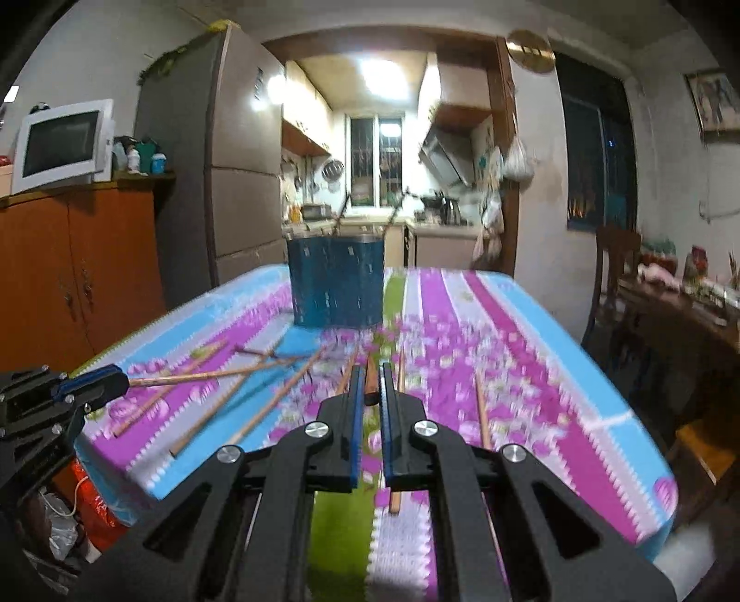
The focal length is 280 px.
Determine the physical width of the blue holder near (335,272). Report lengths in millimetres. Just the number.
143
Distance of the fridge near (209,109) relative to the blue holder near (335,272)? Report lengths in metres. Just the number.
0.96
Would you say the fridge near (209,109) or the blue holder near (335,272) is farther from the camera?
fridge
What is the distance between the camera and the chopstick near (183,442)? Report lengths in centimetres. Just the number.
20
